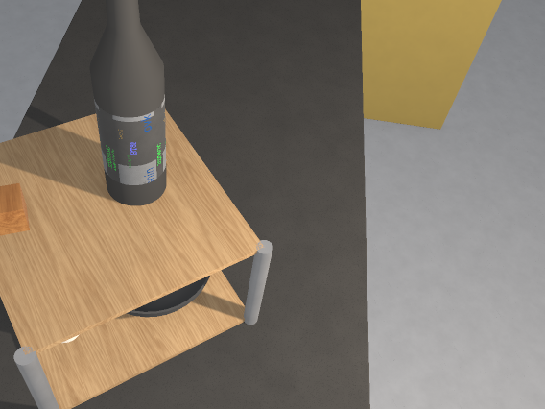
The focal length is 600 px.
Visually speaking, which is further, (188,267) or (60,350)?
(60,350)

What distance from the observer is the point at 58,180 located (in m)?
0.760

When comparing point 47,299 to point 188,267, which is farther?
point 188,267

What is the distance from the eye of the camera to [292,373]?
32.72 inches

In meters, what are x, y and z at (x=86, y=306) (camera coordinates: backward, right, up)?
(-0.656, -0.203, -0.112)

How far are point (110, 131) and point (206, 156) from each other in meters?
0.416

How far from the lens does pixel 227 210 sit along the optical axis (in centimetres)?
76.4

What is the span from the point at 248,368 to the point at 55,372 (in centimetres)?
25.5

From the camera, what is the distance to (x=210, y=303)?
875 millimetres

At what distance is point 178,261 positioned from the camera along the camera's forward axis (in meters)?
0.707

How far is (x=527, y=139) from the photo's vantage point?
2485mm

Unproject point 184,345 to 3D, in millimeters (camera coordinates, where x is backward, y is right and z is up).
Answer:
(-830, -122, -195)

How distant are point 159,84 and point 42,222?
0.761 feet

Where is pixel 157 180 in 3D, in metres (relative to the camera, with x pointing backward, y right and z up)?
(-0.735, -0.140, 0.030)

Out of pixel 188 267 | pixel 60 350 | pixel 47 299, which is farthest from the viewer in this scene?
pixel 60 350

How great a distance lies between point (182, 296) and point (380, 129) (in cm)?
170.7

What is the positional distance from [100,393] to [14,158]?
0.323 metres

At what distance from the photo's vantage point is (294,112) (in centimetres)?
116.6

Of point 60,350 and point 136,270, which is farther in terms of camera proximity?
point 60,350

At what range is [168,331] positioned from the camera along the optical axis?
839 mm

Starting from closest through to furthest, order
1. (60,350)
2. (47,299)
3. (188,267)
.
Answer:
(47,299)
(188,267)
(60,350)

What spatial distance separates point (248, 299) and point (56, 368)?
26.9 cm

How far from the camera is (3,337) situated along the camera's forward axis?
0.812 m
